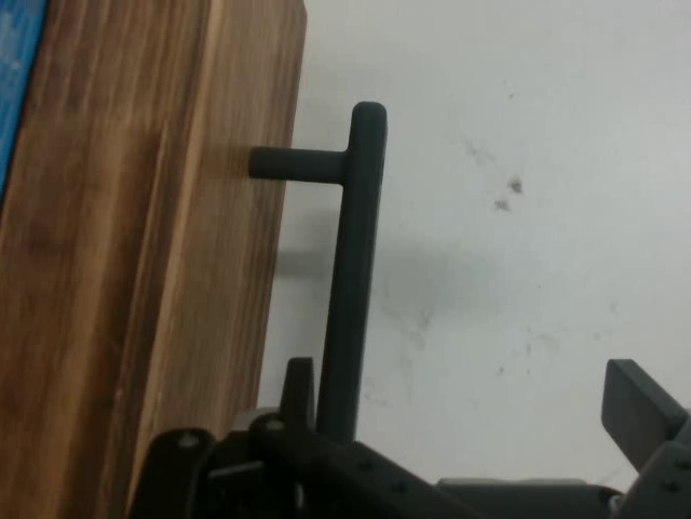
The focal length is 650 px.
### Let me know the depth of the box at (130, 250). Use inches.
Roughly 7.8 inches.

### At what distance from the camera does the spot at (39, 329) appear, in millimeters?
Roughly 196 millimeters.

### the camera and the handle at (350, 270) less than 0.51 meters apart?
Yep.

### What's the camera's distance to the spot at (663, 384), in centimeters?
Roughly 30.6 centimeters.

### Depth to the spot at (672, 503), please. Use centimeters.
Roughly 10.0 centimeters.

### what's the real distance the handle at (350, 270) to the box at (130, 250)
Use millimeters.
Roughly 95 millimeters.

